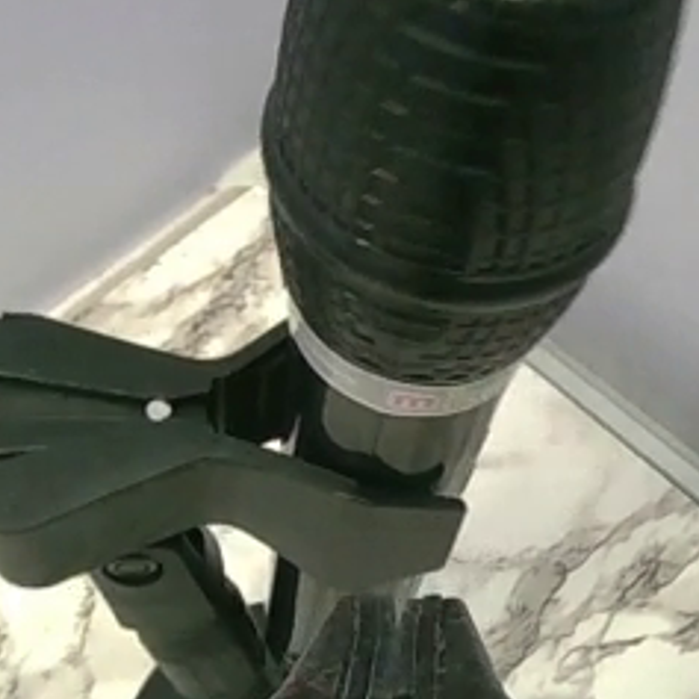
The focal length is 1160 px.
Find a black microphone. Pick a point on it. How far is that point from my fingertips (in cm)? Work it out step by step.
Where the fingertips would meet: pixel (405, 628), depth ≈ 14.9 cm
Black microphone: pixel (482, 25), depth ≈ 10.0 cm
Forward = object depth - fingertip depth = 10.0 - 14.9 = -4.9 cm
Right of the fingertips ≈ 0.9 cm
Down from the fingertips ≈ -5.8 cm
Total distance = sqrt(forward^2 + right^2 + down^2) = sqrt((-4.9)^2 + 0.9^2 + (-5.8)^2) = 7.6 cm
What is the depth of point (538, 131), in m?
0.108
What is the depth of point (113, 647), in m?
0.403
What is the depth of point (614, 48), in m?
0.104
